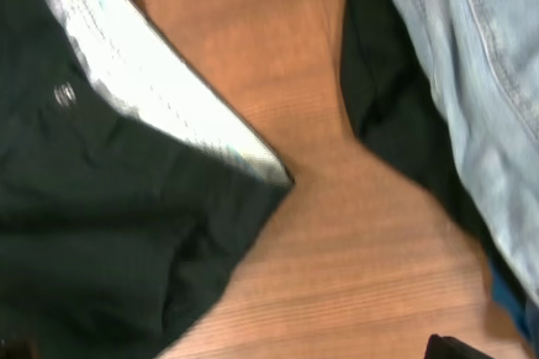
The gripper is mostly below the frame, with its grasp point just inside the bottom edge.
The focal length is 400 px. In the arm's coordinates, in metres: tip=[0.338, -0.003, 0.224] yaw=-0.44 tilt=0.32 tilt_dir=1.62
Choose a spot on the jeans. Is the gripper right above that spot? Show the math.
Jeans: pixel (528, 48)
Where the gripper would land: (286, 206)
Error right in the image: about 0.141 m
Error up in the image: about 0.106 m
Image right, in the arm's axes = (cos(yaw), sin(yaw)) = (cos(-0.44), sin(-0.44)) = (0.905, -0.426)
Image up, in the arm's axes = (-sin(yaw), cos(yaw)) = (0.426, 0.905)
Move = error right * image right + error up * image up = 0.141 * (0.905, -0.426) + 0.106 * (0.426, 0.905) = (0.173, 0.036) m
Goal = tip + move = (0.338, -0.003) + (0.173, 0.036) = (0.511, 0.033) m
Distance to move = sqrt(0.173^2 + 0.036^2) = 0.177 m
Lined up (within 0.02 m)? 0.177 >= 0.02, so no
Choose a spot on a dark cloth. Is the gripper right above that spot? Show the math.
Dark cloth: pixel (51, 227)
Where the gripper would land: (286, 206)
Error right in the image: about -0.211 m
Error up in the image: about -0.025 m
Image right, in the arm's axes = (cos(yaw), sin(yaw)) = (cos(-0.44), sin(-0.44)) = (0.905, -0.426)
Image up, in the arm's axes = (-sin(yaw), cos(yaw)) = (0.426, 0.905)
Move = error right * image right + error up * image up = -0.211 * (0.905, -0.426) + (-0.025) * (0.426, 0.905) = (-0.202, 0.067) m
Goal = tip + move = (0.338, -0.003) + (-0.202, 0.067) = (0.136, 0.064) m
Distance to move = sqrt((-0.202)^2 + 0.067^2) = 0.213 m
Lined up (within 0.02 m)? 0.213 >= 0.02, so no
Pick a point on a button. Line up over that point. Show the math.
Button: pixel (64, 91)
Where the gripper would land: (286, 206)
Error right in the image: about -0.191 m
Error up in the image: about 0.094 m
Image right, in the arm's axes = (cos(yaw), sin(yaw)) = (cos(-0.44), sin(-0.44)) = (0.905, -0.426)
Image up, in the arm's axes = (-sin(yaw), cos(yaw)) = (0.426, 0.905)
Move = error right * image right + error up * image up = -0.191 * (0.905, -0.426) + 0.094 * (0.426, 0.905) = (-0.133, 0.166) m
Goal = tip + move = (0.338, -0.003) + (-0.133, 0.166) = (0.205, 0.163) m
Distance to move = sqrt((-0.133)^2 + 0.166^2) = 0.213 m
Already lined up (within 0.02 m)? 0.213 >= 0.02, so no
